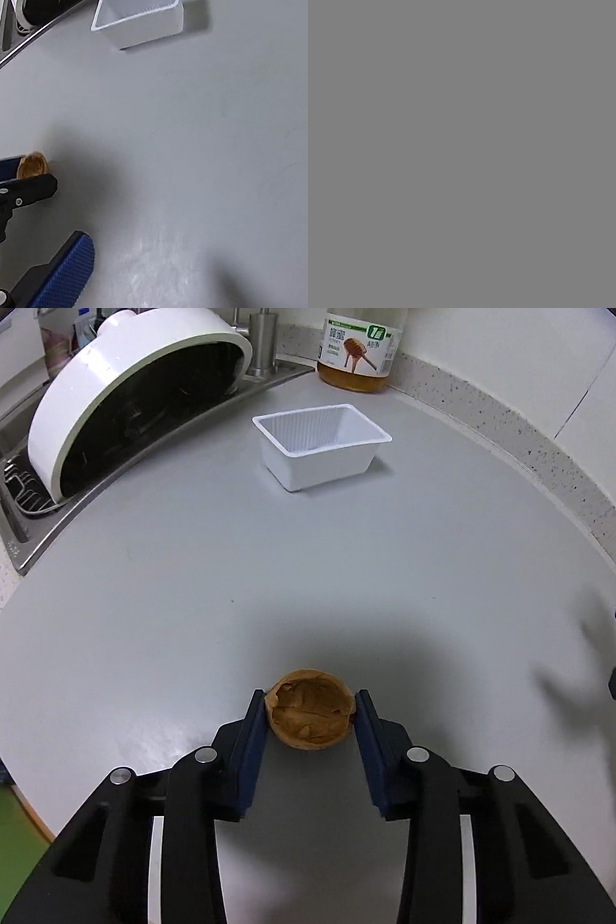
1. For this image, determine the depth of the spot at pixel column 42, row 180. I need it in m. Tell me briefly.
It's about 0.219 metres away.
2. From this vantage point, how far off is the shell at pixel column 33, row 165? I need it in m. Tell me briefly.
That's 0.240 metres.
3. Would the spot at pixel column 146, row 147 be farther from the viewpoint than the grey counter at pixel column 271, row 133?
Yep
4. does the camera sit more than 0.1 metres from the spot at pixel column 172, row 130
Yep
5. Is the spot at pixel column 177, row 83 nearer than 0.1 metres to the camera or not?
Nope
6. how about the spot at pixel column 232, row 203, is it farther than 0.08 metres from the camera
Yep
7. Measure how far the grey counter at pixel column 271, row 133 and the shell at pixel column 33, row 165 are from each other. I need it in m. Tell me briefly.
I get 0.182 metres.
